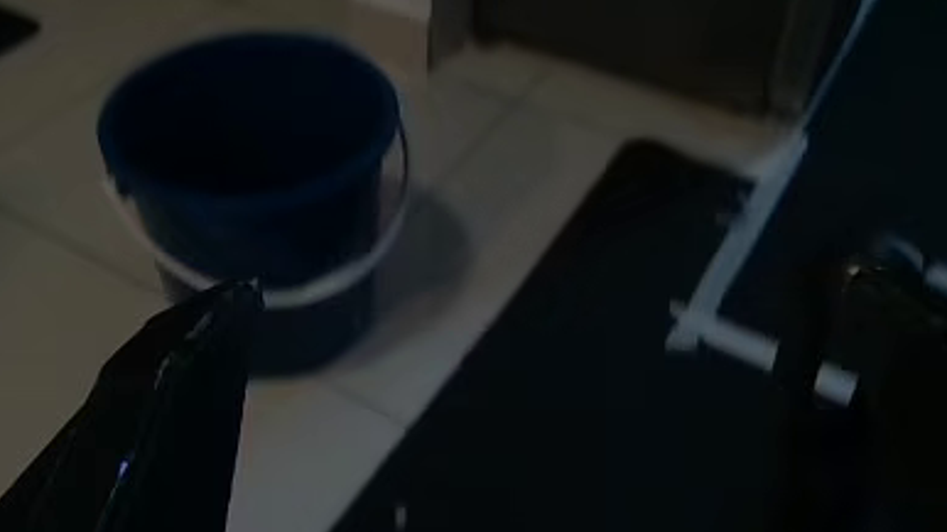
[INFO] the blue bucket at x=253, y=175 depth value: 39.7 inches.
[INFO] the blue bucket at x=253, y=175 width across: 9.2 inches.
